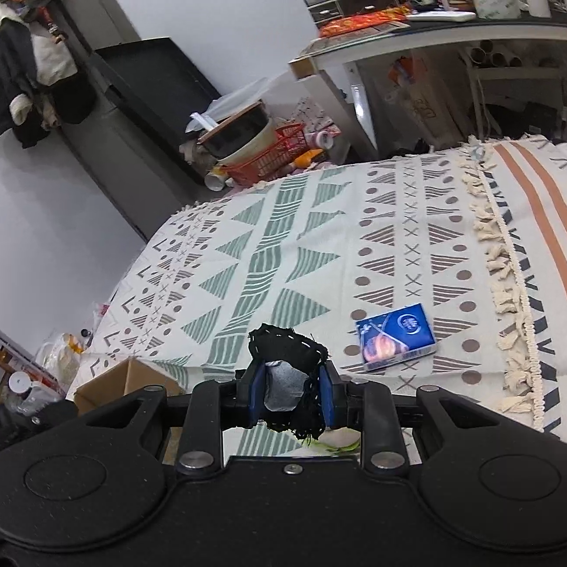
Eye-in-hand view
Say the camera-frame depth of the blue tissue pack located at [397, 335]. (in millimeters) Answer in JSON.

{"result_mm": 298}

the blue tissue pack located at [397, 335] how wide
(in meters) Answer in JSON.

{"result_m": 0.072}

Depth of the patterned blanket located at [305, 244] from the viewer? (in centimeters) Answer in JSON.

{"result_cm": 47.1}

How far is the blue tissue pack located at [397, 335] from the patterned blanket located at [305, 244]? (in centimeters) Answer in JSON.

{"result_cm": 21.9}

